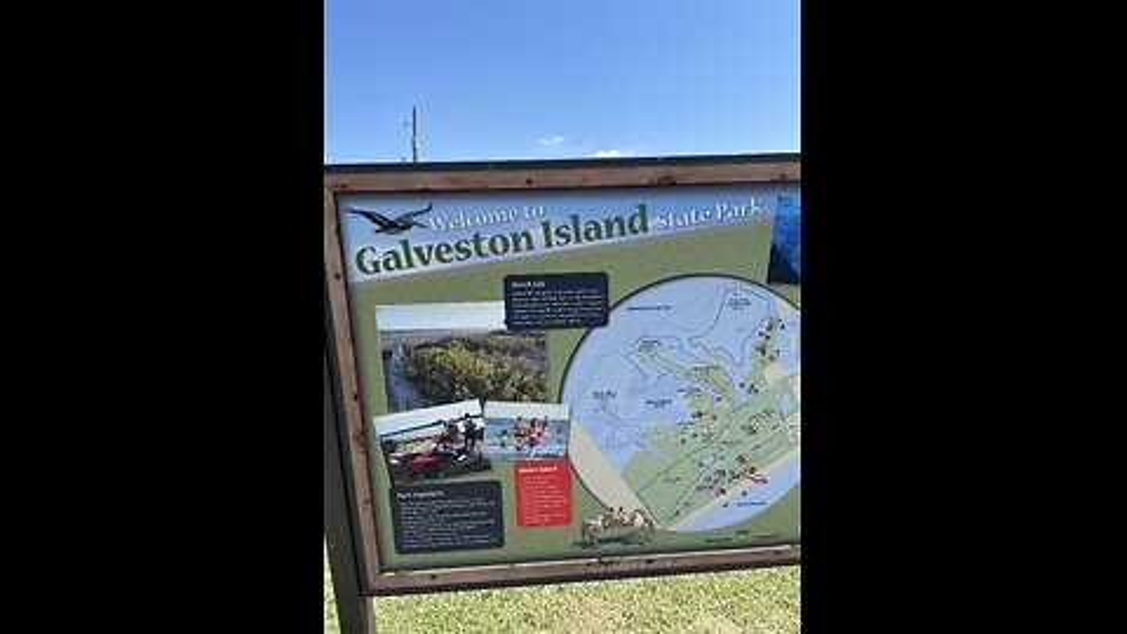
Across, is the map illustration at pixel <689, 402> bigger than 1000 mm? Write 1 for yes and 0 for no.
0
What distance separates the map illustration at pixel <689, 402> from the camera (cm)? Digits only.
194.1
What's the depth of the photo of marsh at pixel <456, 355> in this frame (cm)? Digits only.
186.2
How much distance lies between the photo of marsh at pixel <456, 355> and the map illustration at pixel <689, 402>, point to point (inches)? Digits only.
23.8
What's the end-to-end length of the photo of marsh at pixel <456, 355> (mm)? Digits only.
406
